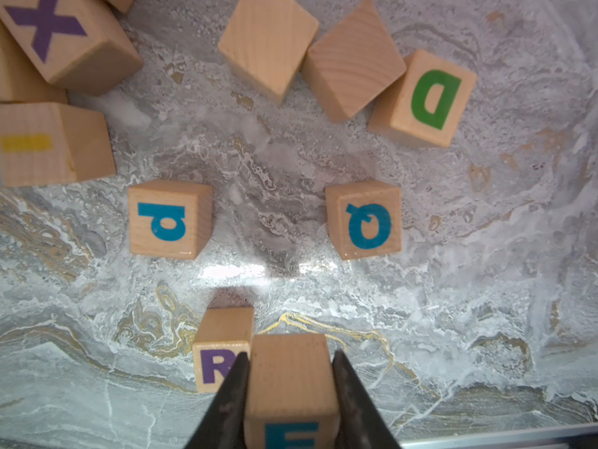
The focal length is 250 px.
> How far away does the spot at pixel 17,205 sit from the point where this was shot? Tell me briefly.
The spot at pixel 17,205 sits about 129 millimeters away.
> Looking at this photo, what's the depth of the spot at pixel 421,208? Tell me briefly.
Maybe 151 millimeters.
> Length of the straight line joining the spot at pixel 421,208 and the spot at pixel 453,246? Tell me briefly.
Around 32 millimeters.
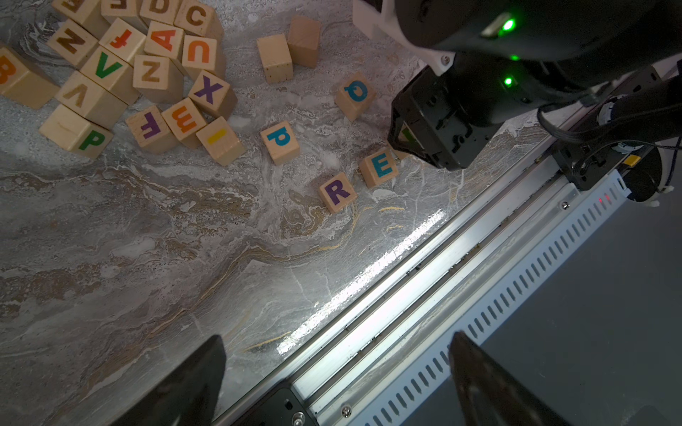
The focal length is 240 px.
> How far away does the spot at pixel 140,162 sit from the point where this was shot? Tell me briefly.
The spot at pixel 140,162 sits about 243 millimeters away.
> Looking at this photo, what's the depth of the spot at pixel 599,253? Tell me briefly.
Maybe 313 millimeters.
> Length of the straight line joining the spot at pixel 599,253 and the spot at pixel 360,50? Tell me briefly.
Around 392 millimeters.
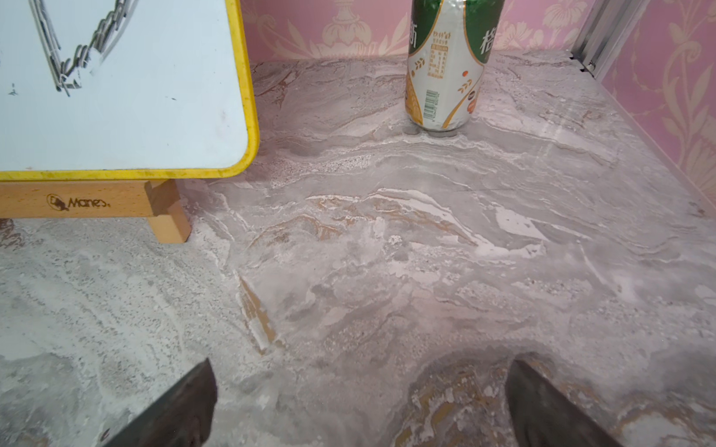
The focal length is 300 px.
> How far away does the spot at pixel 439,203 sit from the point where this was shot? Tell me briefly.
The spot at pixel 439,203 sits about 229 millimeters away.
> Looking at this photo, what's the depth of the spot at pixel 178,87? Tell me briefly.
Maybe 161 millimeters.
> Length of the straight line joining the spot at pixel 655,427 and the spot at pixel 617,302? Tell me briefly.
Around 60 millimeters.
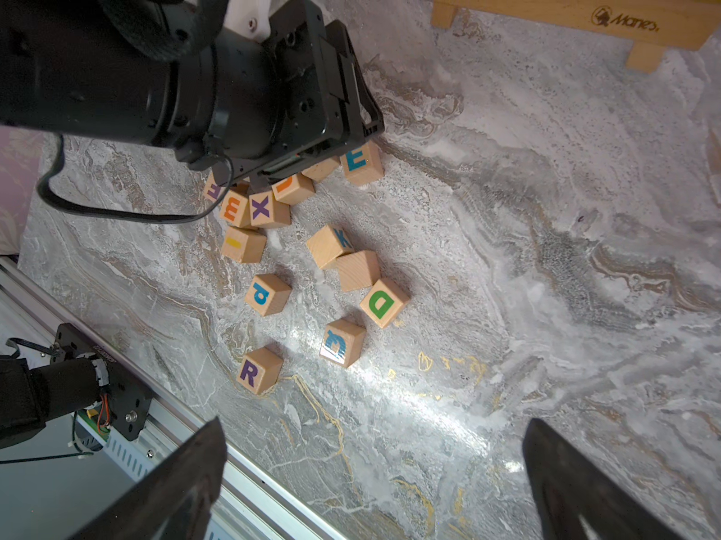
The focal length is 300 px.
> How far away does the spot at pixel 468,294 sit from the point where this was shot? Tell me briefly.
The spot at pixel 468,294 sits about 261 millimeters away.
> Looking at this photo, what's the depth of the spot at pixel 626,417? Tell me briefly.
Maybe 222 millimeters.
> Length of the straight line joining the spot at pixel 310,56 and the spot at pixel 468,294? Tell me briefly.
Around 201 millimeters.
